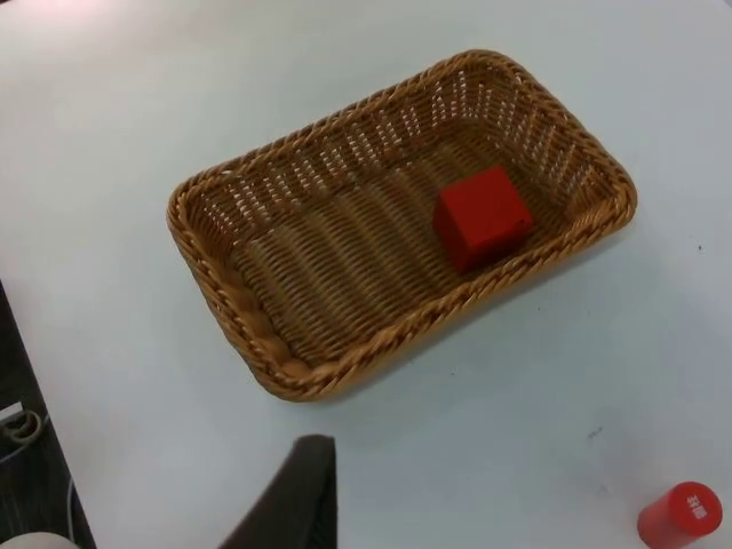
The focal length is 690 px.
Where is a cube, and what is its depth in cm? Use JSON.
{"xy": [483, 215], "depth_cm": 48.1}
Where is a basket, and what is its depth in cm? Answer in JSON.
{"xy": [230, 292], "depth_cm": 46.6}
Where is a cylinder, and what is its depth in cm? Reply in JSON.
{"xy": [681, 514], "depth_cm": 38.2}
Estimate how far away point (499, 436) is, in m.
0.469
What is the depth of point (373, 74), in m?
0.645
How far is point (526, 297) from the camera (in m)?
0.523
